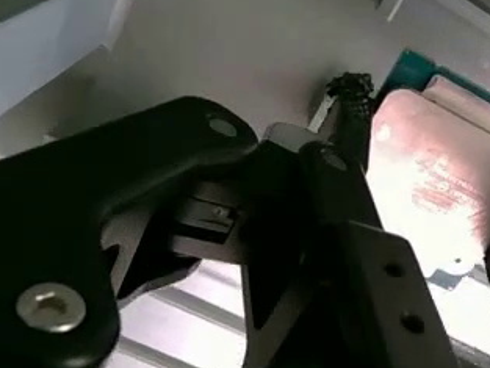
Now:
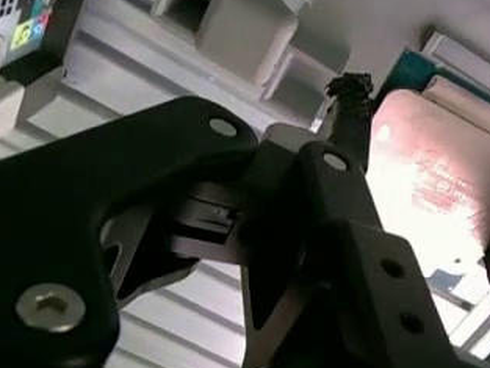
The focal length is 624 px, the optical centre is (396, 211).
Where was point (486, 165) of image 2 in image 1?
moved
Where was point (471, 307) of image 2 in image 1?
out of view
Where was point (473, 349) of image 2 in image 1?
out of view
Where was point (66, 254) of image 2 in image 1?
on the gripper
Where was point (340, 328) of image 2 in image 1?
on the gripper
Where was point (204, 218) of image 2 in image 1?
on the gripper
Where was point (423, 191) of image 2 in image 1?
moved
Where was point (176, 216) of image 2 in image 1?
on the gripper
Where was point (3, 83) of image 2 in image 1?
out of view
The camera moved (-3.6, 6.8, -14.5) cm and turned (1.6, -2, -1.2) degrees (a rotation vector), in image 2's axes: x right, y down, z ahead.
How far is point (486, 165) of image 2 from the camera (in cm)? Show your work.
In image 1: it moved, so can't triangulate
Depth by eye ~ 14.5 cm
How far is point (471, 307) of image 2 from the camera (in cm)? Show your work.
In image 1: out of view, so can't triangulate
Depth by eye ~ 46.7 cm
